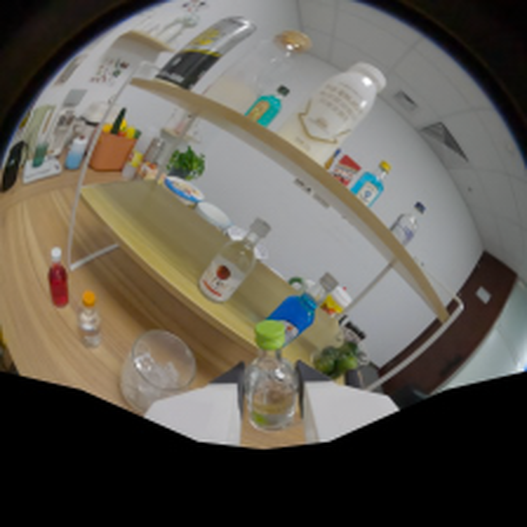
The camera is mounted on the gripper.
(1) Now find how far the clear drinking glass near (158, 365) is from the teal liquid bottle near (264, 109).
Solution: 14 in
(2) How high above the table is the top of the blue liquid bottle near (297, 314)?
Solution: 10 in
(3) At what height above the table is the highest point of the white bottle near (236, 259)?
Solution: 10 in
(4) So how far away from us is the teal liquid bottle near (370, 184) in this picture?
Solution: 9 in
